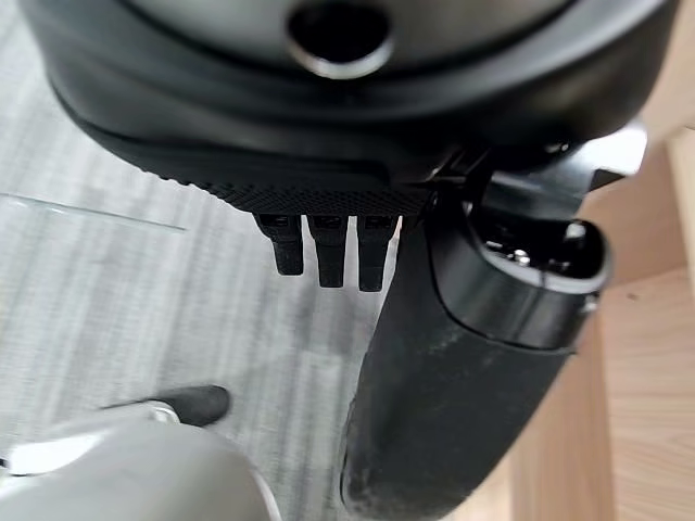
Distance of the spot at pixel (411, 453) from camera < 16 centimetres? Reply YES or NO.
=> YES
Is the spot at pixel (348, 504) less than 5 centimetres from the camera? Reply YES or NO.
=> NO
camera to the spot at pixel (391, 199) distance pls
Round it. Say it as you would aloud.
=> seven centimetres
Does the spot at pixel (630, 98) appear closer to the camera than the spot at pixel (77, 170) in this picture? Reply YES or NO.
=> YES
